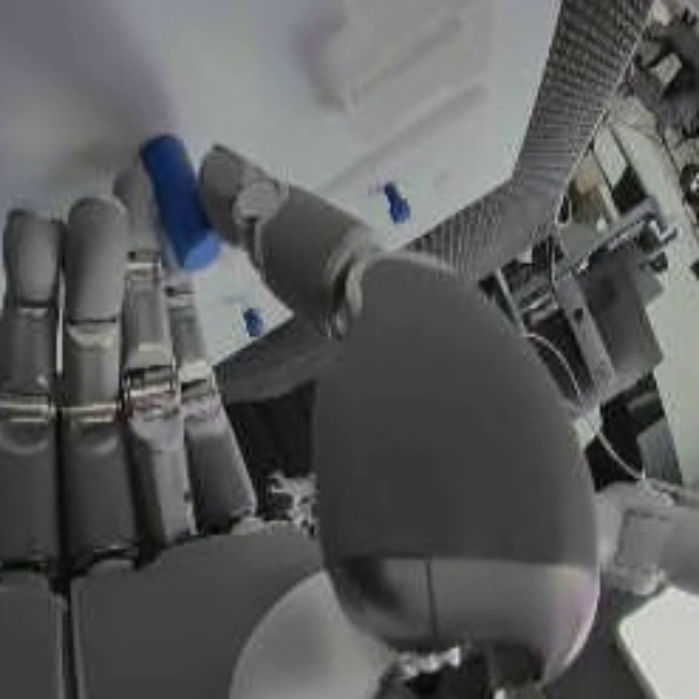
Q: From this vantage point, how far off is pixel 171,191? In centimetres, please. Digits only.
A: 10.8
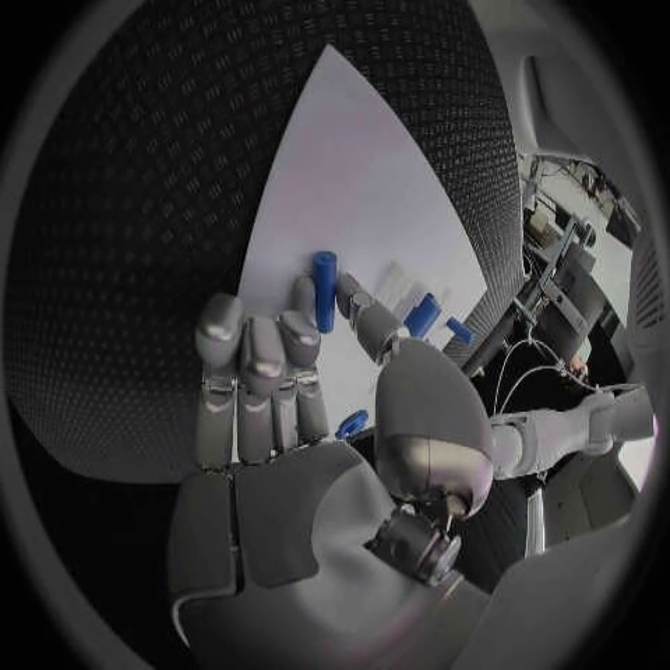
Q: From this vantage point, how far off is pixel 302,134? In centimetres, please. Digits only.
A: 7.1
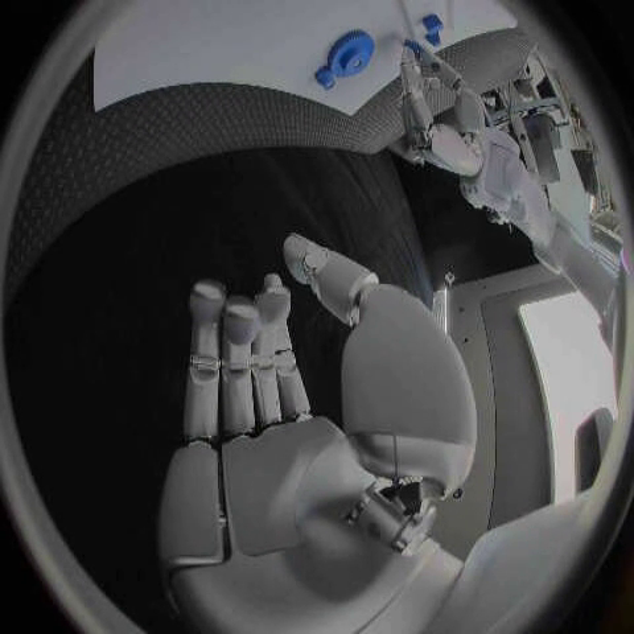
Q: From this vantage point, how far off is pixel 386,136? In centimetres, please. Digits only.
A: 47.2
